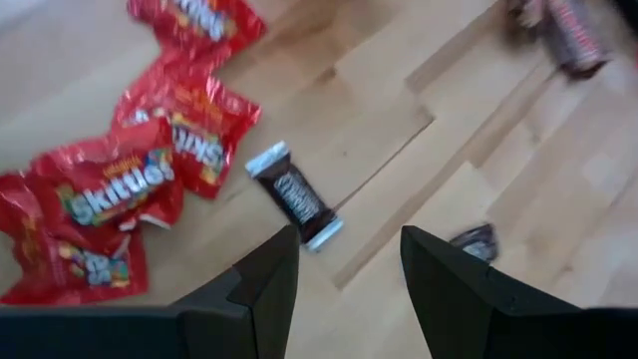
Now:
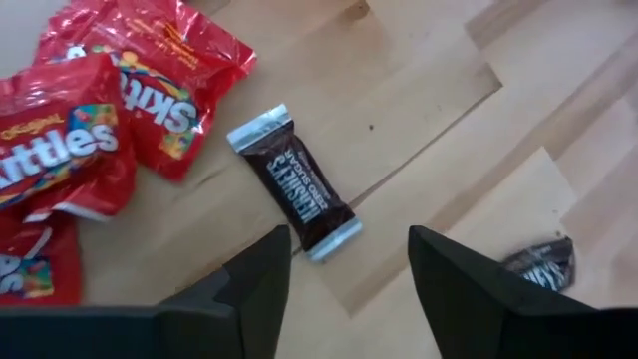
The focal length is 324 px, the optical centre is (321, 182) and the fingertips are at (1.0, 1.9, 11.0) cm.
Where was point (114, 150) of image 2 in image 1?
[172, 179]
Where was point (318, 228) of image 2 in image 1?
[312, 227]
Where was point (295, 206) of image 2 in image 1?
[295, 212]
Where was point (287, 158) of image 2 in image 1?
[288, 178]
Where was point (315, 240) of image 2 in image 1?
[310, 235]
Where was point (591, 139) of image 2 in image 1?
[502, 152]
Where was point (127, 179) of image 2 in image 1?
[179, 199]
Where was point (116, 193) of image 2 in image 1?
[173, 209]
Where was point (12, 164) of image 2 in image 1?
[111, 192]
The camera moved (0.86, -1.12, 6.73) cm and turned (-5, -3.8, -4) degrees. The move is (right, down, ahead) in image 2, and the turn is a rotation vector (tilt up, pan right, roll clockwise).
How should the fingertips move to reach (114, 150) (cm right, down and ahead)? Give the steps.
Match in image 1: (172, 179)
Lens distortion: small
Corrected for the turn = (172, 179) rotated by (5, 3.8, 4) degrees = (198, 142)
Parallax in x = 198 − 114 = 84 px
Pixels from centre = 198 − 321 = -123 px
Depth = (focal length × move right − pixels from centre × move ahead) ÷ parallax = (324 × 0.86 − (-123) × 6.73) ÷ 84 = (278.64 − (-827.79)) ÷ 84 = 1106.43 ÷ 84 = 13.2 cm
Right of the camera ≈ -8.6 cm
Down from the camera ≈ -1.3 cm
Offset = (right, down, depth) − fingertips = (-8.6, -1.3, 13.2) − (1.0, 1.9, 11.0) = (-9.6, -3.2, 2.2) cm
Between the fingers? no
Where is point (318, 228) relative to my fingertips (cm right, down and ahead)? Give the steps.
Match in image 1: (312, 227)
Lens distortion: small
Corrected for the turn = (312, 227) rotated by (5, 3.8, 4) degrees = (331, 198)
Parallax in y = 198 − 228 = -30 px
Pixels from centre = 198 − 182 = 16 px
Depth = (focal length × move down − pixels from centre × move ahead) ÷ parallax = (324 × (-1.12) − 16 × 6.73) ÷ (-30) = (-362.88 − 107.68) ÷ (-30) = -470.56 ÷ (-30) = 15.7 cm
Right of the camera = (x − centre x) × depth ÷ focal length = (318 − 321) × 15.7 ÷ 324 = -0.1 cm
Down from the camera = (y − centre y) × depth ÷ focal length = (228 − 182) × 15.7 ÷ 324 = 2.2 cm
Offset = (right, down, depth) − fingertips = (-0.1, 2.2, 15.7) − (1.0, 1.9, 11.0) = (-1.1, 0.3, 4.7) cm
Between the fingers? no
